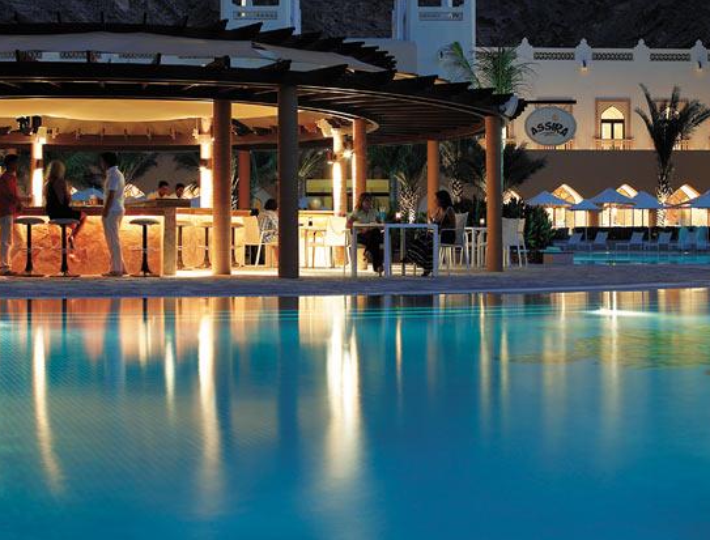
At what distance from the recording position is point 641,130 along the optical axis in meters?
52.0

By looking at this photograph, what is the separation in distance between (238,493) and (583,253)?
35188mm

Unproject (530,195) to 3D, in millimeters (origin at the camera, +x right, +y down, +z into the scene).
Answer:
(6939, -2958, 50126)

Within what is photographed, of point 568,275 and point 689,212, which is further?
point 689,212

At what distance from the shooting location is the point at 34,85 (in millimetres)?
19713

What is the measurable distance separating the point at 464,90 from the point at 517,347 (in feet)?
38.8

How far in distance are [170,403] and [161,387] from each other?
640 mm

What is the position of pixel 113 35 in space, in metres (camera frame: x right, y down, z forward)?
(-3.47, -3.36, 18.06)

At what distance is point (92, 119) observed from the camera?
82.0ft

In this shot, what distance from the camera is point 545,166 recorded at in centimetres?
5001

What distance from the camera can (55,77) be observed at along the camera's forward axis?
18.0 metres

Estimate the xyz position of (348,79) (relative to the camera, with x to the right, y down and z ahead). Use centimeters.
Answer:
(-10, -281, 1854)

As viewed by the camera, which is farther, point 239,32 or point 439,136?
point 439,136

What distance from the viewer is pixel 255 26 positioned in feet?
62.8

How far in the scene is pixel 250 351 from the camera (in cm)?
916

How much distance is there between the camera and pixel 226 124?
19834 millimetres

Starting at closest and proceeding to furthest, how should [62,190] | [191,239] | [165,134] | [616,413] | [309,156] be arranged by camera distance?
[616,413]
[62,190]
[191,239]
[165,134]
[309,156]

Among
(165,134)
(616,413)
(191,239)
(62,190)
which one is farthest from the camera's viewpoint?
(165,134)

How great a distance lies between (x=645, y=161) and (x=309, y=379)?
44.5 m

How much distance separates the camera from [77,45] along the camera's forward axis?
58.6 feet

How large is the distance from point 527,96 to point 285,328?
136 ft

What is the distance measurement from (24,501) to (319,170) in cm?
4691
